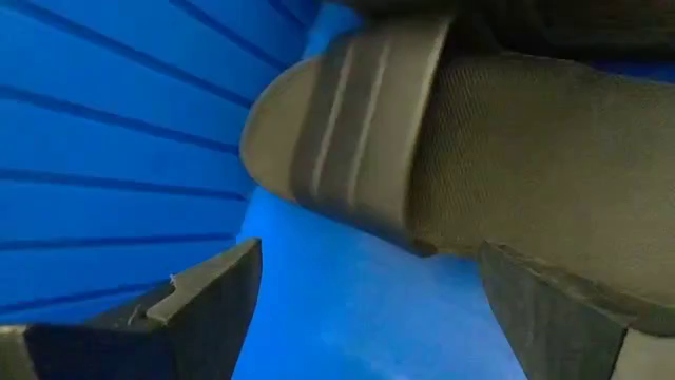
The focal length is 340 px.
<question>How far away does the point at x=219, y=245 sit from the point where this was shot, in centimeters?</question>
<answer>Approximately 23.1 cm.</answer>
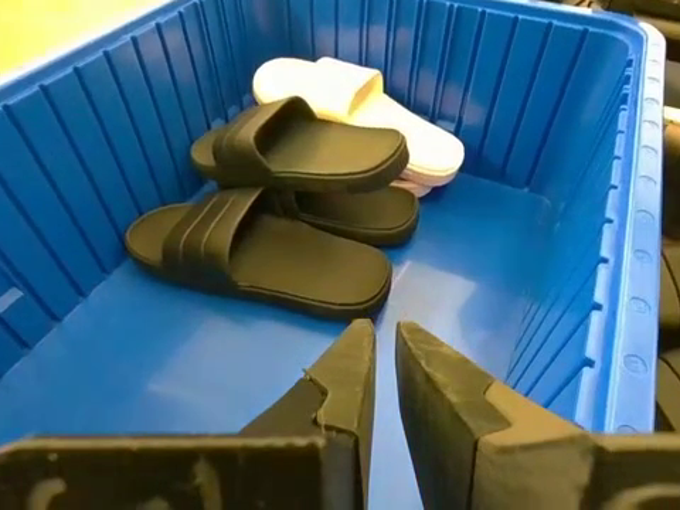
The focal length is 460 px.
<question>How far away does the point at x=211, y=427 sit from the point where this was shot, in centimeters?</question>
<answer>Approximately 36.1 cm.</answer>
